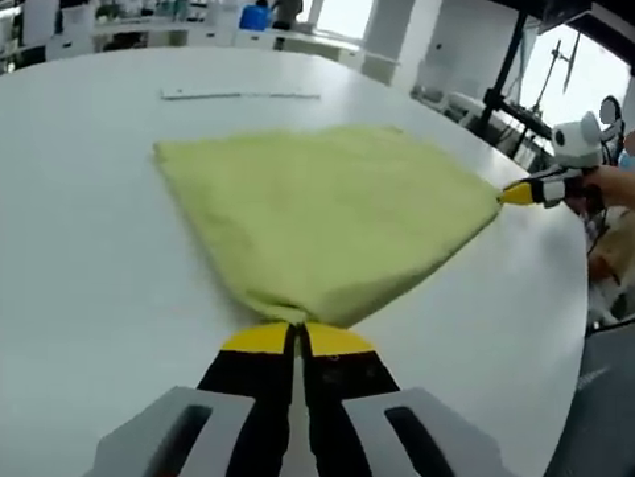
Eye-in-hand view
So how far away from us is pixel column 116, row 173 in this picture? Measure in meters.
0.189 m

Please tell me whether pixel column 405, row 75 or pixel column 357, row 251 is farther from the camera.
pixel column 405, row 75

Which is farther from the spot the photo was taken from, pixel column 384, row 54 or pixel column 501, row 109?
pixel column 384, row 54

